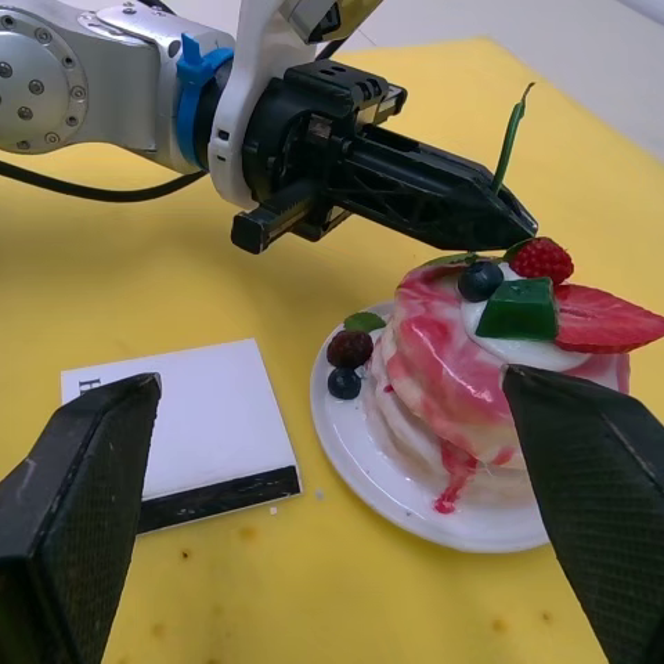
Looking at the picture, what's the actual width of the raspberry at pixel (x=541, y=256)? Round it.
2 cm
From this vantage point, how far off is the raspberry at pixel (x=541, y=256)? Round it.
17 cm
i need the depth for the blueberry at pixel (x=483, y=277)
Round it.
17 cm
